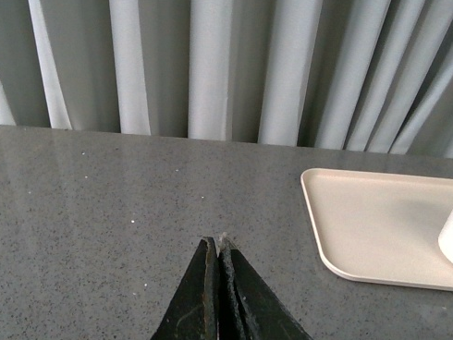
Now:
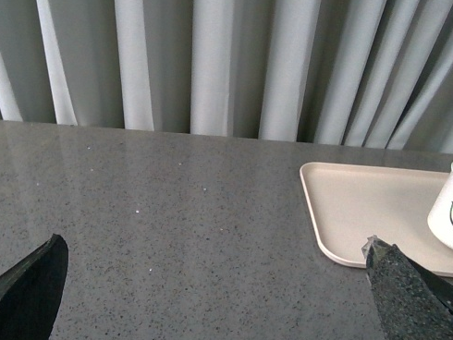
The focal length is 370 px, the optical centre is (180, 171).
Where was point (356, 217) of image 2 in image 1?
[359, 227]
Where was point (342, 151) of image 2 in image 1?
[344, 155]
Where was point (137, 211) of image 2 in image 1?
[132, 221]
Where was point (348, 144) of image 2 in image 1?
[349, 148]
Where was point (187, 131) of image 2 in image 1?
[184, 135]
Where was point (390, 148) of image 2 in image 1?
[393, 153]
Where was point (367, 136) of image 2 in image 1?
[370, 140]
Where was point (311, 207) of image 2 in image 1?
[312, 216]
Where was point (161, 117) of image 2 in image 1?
[158, 121]
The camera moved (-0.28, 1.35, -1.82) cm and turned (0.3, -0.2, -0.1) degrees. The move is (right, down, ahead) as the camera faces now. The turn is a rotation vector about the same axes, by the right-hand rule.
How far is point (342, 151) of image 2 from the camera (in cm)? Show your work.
Same point in image 1: (344, 155)
Lens distortion: small
With the camera's turn undone = (344, 155) rotated by (-0.3, 0.2, 0.1) degrees = (346, 157)
Parallax in y = 157 - 151 = 6 px, too small to triangulate
Depth by eye ≈ 65.8 cm
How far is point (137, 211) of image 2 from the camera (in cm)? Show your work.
Same point in image 1: (132, 221)
Lens distortion: small
With the camera's turn undone = (132, 221) rotated by (-0.3, 0.2, 0.1) degrees = (133, 223)
Parallax in y = 223 - 211 = 12 px
Pixels from centre = 223 - 171 = 52 px
Depth = (focal length * move down - pixels from centre * move ahead) / parallax = (370 * 1.35 - 52 * (-1.82)) / 12 = (499.5 - (-94.64)) / 12 = 594.14 / 12 = 49.5 cm
